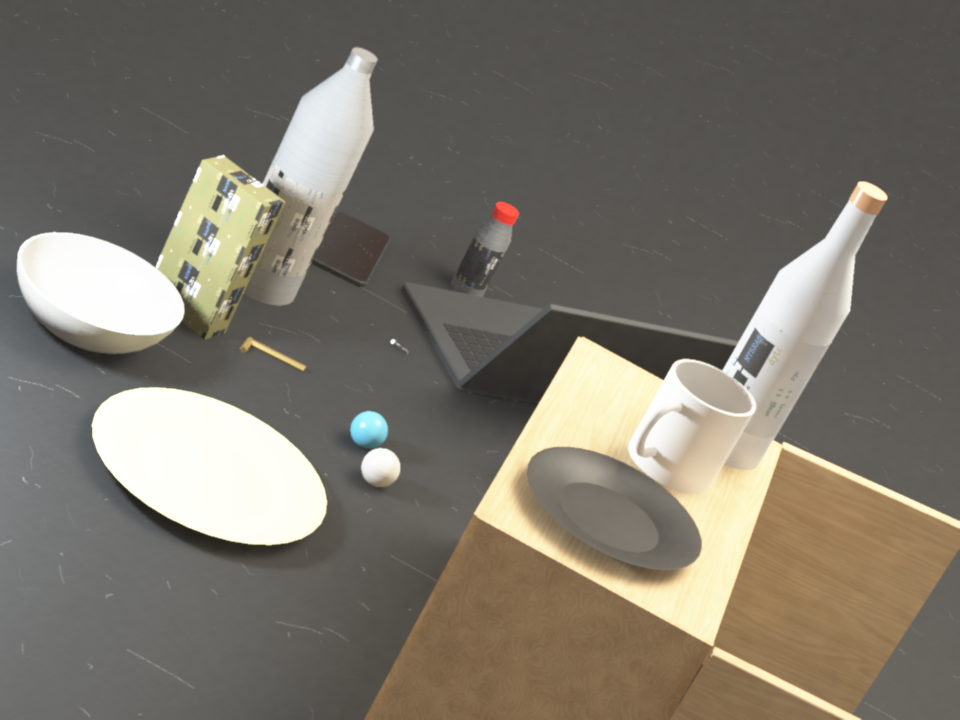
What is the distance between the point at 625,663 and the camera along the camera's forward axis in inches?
85.97

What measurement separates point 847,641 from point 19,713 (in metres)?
0.92

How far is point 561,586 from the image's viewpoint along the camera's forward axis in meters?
2.17

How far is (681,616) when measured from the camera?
217.7 cm

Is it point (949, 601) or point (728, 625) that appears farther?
point (949, 601)

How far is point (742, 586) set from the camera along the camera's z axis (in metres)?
2.62

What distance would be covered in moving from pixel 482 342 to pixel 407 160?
0.47 m

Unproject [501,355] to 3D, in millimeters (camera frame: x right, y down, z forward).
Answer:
(24, -5, 2879)

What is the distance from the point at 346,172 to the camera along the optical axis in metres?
2.85

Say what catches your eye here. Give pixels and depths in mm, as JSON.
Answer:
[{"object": "bottle", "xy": [485, 251], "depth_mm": 3127}, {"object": "box", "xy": [217, 243], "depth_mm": 2750}]

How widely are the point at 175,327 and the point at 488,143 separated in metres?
1.03

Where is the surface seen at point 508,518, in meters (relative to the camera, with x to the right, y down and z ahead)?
(0.025, 0.136, 2.189)

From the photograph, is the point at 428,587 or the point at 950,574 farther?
the point at 950,574

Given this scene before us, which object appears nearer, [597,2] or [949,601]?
[949,601]

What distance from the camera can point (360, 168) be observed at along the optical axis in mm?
3342

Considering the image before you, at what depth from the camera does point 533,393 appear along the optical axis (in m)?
2.97

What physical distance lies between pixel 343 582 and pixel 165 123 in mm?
906

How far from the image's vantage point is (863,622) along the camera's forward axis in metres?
2.62
